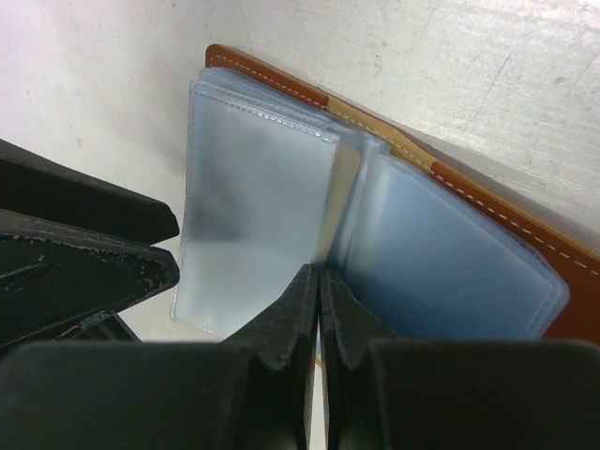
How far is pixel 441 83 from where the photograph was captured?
4.09 inches

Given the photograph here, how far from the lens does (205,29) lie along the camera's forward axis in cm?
16.3

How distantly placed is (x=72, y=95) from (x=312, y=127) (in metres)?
0.219

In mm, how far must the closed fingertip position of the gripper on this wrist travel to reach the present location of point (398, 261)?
42

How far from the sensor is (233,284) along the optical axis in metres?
0.161

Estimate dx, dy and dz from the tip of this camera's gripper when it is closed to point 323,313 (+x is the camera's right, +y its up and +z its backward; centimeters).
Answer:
(-0.1, -0.4, 5.0)

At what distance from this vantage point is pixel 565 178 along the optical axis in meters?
0.090

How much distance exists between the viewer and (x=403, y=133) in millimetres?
116

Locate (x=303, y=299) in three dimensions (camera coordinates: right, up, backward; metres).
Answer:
(0.001, -0.019, -0.107)

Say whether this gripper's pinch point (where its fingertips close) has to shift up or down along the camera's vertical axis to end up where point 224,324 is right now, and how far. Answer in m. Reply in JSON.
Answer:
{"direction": "down", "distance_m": 0.023}

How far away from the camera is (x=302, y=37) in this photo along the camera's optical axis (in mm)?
131

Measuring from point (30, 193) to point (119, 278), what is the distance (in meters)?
0.046

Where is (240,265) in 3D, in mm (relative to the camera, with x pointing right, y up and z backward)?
(-22, -16, -157)

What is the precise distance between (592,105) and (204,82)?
0.367 feet

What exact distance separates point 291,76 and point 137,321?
0.250 metres

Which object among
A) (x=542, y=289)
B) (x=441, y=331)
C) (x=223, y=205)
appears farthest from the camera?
(x=223, y=205)

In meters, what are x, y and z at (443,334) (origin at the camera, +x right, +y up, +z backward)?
(0.038, -0.028, -0.104)

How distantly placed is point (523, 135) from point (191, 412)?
95 millimetres

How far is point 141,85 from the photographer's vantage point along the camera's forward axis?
0.688 ft

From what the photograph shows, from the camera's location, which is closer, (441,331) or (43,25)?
(441,331)

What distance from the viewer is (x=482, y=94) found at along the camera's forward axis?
0.320 ft

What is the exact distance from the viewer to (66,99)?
0.930 ft

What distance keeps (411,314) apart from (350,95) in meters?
0.068

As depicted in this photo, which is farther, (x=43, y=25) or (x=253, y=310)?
(x=43, y=25)

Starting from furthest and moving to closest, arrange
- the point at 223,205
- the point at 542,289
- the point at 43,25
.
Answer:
the point at 43,25 > the point at 223,205 > the point at 542,289

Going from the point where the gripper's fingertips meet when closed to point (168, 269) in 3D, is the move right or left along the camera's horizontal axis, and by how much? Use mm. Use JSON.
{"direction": "left", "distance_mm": 49}

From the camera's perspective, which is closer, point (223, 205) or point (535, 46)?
point (535, 46)
